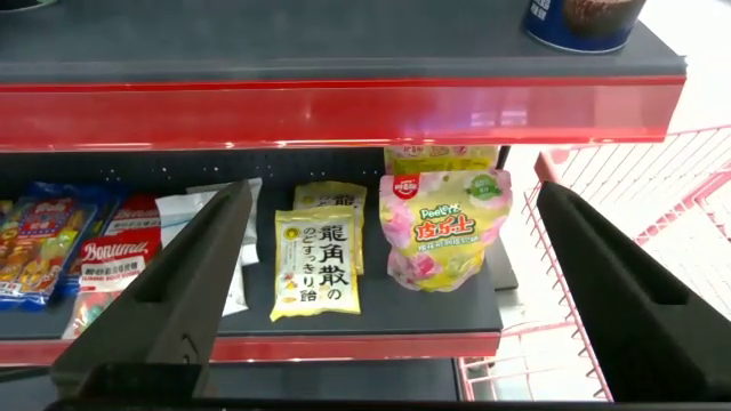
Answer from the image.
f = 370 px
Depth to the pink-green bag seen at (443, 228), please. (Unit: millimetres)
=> 495 mm
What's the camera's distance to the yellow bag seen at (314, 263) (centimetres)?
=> 58.0 cm
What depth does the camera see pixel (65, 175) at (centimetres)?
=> 68.0 cm
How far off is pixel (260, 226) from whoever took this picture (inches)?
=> 25.7 in
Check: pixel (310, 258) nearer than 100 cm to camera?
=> yes
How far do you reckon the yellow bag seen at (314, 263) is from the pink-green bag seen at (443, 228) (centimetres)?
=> 20.8 cm
